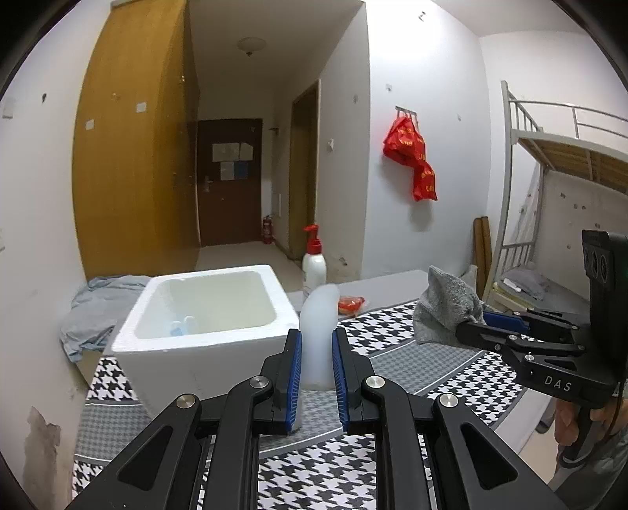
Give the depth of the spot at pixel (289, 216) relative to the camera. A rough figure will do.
2.92 meters
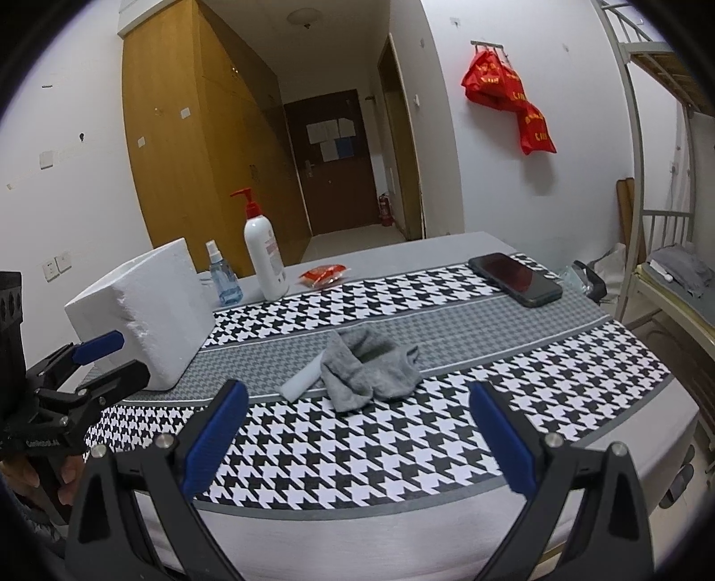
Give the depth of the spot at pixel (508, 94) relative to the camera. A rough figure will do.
0.87 meters
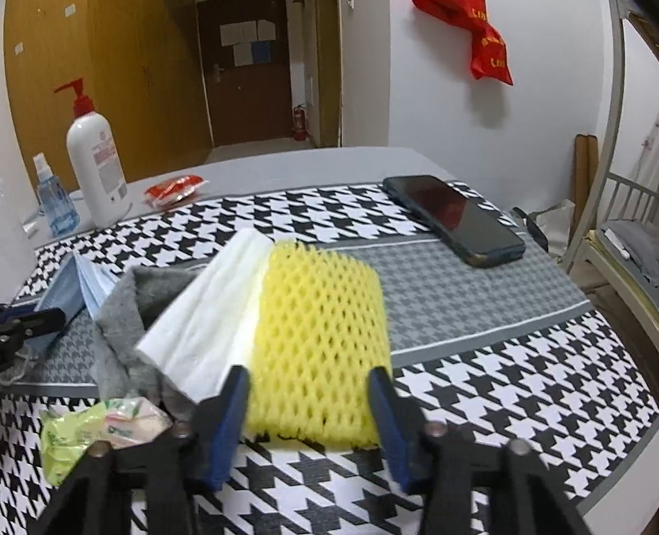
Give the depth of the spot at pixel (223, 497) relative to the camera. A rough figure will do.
0.09 meters
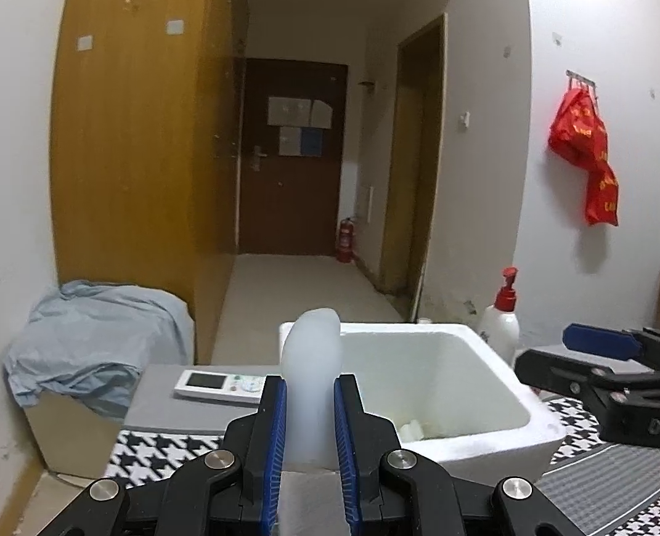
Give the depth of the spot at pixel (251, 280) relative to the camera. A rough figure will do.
3.16 meters
